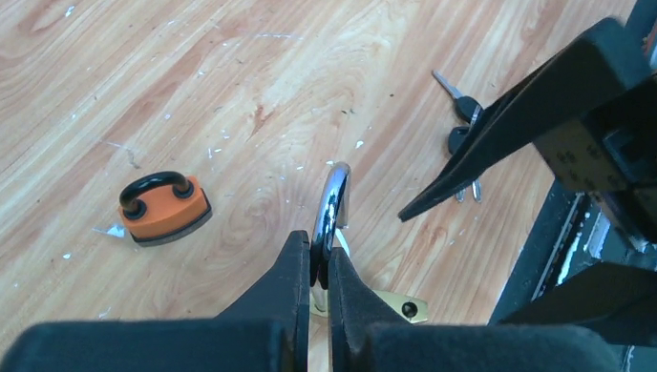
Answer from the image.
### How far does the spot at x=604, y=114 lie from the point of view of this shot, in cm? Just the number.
15.9

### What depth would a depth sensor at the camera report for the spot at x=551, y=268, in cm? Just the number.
29.4

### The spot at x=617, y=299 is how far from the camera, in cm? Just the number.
16.8

